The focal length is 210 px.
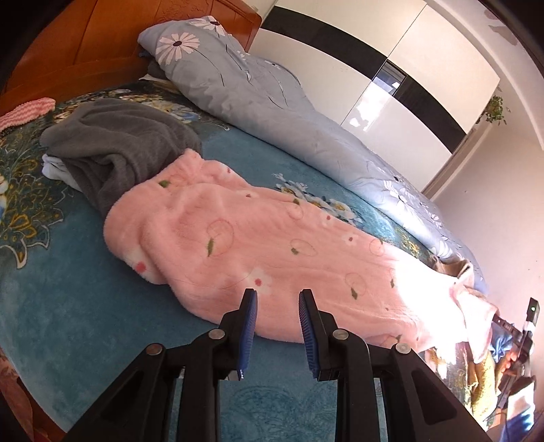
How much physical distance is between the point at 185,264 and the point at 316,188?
15.83 inches

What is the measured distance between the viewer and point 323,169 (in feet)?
1.828

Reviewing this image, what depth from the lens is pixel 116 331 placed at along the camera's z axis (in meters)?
0.125

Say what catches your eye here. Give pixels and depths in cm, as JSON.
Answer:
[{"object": "pink fleece garment", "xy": [272, 245], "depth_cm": 25.0}, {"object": "blue quilt", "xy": [272, 112], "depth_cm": 58.4}]

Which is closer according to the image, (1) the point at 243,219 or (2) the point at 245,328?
(2) the point at 245,328

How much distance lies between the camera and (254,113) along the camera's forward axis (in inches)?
20.34

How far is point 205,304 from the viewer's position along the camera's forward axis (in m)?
0.166

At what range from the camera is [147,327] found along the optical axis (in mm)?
144

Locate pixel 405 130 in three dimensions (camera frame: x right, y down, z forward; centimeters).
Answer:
(114.2, -95.6, 138.3)

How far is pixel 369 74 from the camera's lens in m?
2.876

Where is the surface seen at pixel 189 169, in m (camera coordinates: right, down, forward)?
(-0.095, -0.078, 0.209)

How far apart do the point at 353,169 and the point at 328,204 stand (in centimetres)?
20.2

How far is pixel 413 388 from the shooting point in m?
0.044

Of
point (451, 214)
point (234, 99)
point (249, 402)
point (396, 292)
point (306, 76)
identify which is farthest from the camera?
point (451, 214)

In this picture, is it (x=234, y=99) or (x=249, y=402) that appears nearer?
(x=249, y=402)

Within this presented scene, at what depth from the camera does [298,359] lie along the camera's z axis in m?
0.188

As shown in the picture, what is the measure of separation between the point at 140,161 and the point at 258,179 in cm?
25.8

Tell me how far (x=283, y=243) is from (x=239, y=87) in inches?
25.18
